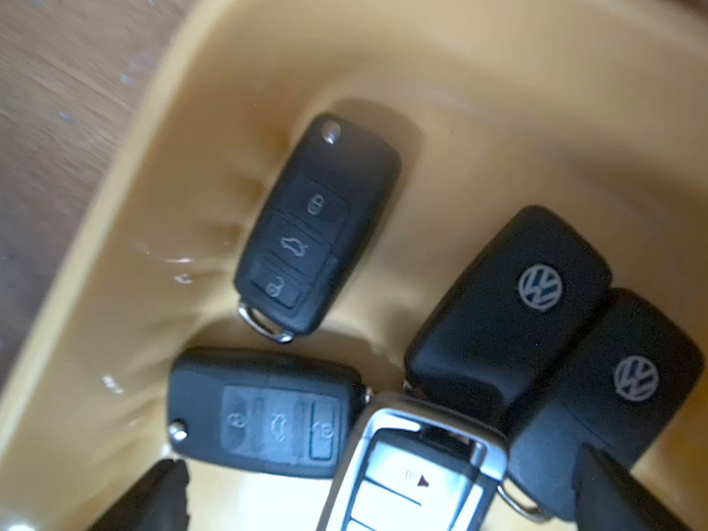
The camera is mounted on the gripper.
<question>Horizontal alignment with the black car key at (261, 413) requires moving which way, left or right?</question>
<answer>Left</answer>
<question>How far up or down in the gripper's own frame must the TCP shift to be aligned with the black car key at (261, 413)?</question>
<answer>23 mm down</answer>
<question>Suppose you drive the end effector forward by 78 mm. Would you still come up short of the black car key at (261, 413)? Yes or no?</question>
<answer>No</answer>
